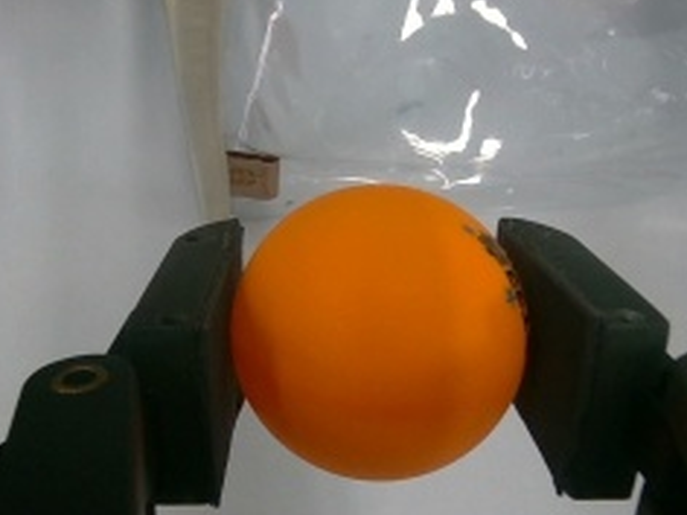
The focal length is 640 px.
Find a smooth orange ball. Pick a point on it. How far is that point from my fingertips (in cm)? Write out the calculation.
Where the fingertips would meet: pixel (375, 321), depth ≈ 11.2 cm
Smooth orange ball: pixel (379, 336), depth ≈ 8.1 cm
Forward = object depth - fingertip depth = 8.1 - 11.2 = -3.1 cm
Right of the fingertips ≈ -0.2 cm
Down from the fingertips ≈ 0.0 cm
Distance = √(forward² + right² + down²) = √((-3.1)² + (-0.2)² + 0.0²) = 3.1 cm
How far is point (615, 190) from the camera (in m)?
0.26
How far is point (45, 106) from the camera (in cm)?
27.4
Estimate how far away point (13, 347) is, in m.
0.26
